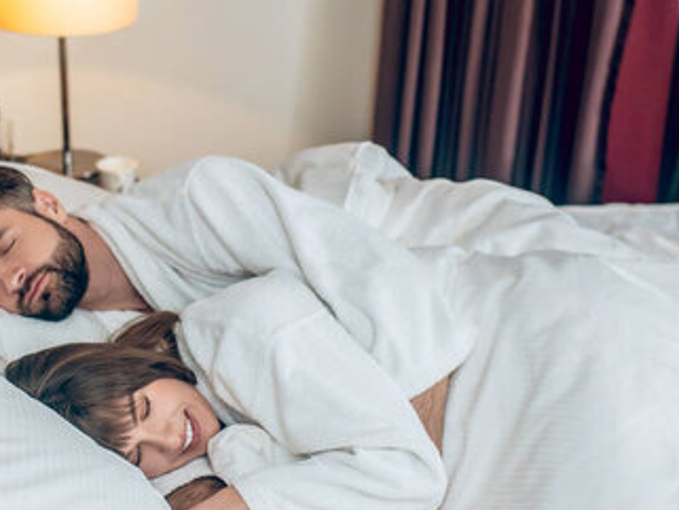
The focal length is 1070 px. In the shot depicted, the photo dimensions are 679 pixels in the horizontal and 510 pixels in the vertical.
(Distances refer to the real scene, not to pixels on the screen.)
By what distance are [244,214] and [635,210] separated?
93cm

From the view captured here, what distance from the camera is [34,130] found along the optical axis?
299 cm

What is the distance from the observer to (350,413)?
1.21 m

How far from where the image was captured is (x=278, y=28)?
119 inches

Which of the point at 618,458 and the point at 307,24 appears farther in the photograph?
the point at 307,24

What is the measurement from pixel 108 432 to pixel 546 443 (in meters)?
0.50

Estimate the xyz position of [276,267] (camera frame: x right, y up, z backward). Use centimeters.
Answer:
(-9, -2, -144)

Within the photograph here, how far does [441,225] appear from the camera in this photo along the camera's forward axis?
1799mm

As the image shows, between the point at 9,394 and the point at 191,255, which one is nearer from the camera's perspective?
the point at 9,394

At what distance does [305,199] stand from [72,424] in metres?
0.47

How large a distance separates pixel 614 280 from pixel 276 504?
528mm

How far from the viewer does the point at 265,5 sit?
300 centimetres

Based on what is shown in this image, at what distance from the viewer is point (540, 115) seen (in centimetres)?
275

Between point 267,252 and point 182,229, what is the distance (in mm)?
148

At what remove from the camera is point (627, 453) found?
121cm

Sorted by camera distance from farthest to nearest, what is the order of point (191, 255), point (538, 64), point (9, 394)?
point (538, 64) > point (191, 255) > point (9, 394)

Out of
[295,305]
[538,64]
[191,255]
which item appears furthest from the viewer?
[538,64]

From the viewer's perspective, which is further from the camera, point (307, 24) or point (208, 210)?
point (307, 24)

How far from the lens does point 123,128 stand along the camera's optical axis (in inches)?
121

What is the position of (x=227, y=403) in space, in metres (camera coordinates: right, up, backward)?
(-0.14, -0.18, -1.30)

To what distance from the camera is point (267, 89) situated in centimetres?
310

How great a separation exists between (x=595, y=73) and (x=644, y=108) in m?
0.15

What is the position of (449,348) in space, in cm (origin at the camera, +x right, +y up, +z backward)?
(14, -12, -135)
